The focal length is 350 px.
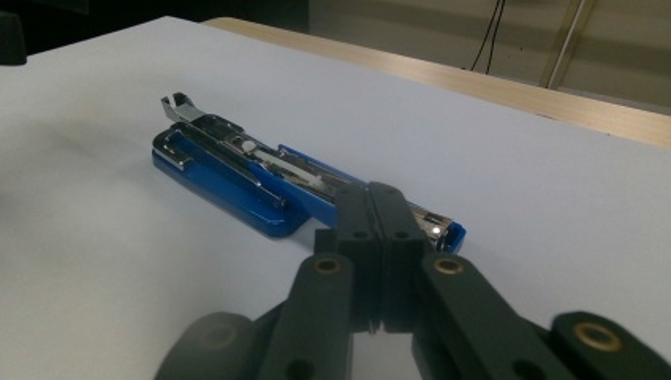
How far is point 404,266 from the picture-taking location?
0.228 ft

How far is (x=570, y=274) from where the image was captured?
0.536 ft

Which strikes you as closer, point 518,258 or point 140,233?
point 518,258

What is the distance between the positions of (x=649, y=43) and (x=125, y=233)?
4.706 ft

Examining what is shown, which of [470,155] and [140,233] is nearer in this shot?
[140,233]

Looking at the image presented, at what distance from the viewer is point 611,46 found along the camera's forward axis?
108.4 cm

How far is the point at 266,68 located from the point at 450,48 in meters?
1.17

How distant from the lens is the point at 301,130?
10.59 inches

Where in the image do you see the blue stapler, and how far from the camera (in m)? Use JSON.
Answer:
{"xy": [261, 176], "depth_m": 0.187}

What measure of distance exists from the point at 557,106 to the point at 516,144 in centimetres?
12.2

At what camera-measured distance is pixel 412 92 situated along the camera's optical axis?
309 mm

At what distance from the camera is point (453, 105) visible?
11.35 inches

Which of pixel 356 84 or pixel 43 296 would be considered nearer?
pixel 43 296

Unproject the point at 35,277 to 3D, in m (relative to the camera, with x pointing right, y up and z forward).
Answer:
(-0.153, -0.045, 0.174)

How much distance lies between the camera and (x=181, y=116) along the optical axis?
227 mm

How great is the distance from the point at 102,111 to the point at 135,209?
156mm

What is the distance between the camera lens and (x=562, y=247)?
0.575 feet

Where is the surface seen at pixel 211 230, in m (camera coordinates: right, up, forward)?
(-0.070, -0.023, 0.194)
